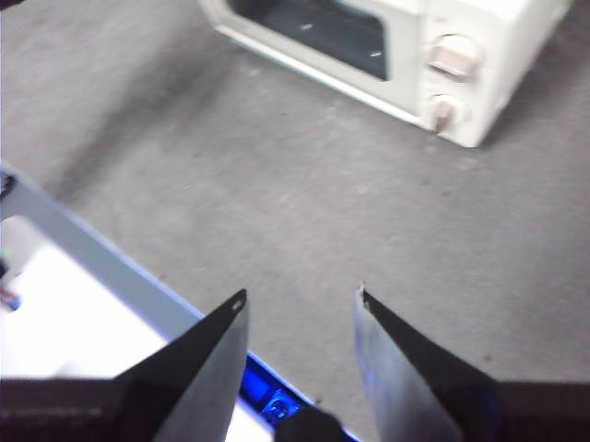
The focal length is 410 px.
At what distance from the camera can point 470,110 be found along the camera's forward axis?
0.37 meters

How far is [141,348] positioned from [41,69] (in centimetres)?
47.3

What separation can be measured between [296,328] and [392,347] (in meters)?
0.35

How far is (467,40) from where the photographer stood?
11.98 inches

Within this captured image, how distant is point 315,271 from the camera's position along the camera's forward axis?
44.5 cm

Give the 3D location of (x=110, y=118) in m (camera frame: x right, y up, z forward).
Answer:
(-0.266, 0.140, 0.578)

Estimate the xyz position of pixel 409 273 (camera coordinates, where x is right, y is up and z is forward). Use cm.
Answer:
(10.9, -5.6, 42.4)

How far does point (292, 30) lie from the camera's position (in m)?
0.46

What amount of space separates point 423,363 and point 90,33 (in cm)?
73.4

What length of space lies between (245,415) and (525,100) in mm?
446

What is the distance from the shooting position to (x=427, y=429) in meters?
0.08

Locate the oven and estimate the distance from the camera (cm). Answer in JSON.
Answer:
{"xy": [416, 54], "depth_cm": 35.8}

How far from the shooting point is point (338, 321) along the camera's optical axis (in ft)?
1.39

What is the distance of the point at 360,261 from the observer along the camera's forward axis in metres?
0.44

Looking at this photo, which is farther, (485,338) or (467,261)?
(467,261)

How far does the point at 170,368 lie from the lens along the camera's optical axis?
0.269ft

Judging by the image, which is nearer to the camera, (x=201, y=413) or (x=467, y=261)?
(x=201, y=413)

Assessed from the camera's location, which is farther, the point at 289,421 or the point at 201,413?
the point at 289,421
